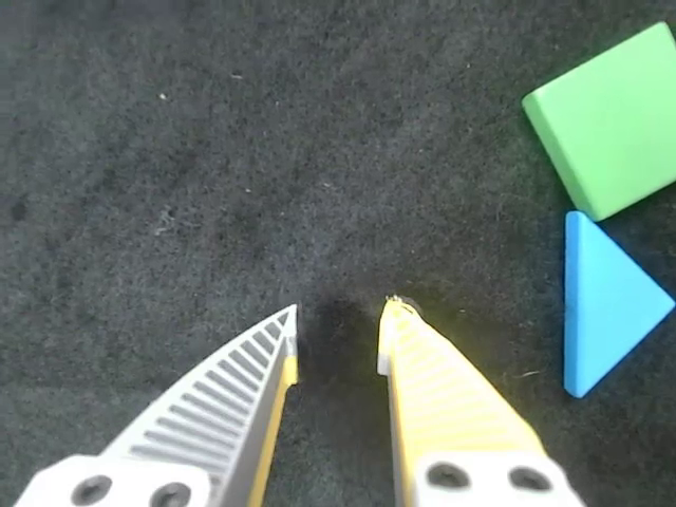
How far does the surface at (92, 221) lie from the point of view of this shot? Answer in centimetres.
Approximately 13.0 centimeters.
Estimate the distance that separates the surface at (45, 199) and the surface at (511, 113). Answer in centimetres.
Approximately 12.5 centimeters.
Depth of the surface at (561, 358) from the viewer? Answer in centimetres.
The camera is 12.8 centimeters from the surface at (561, 358).
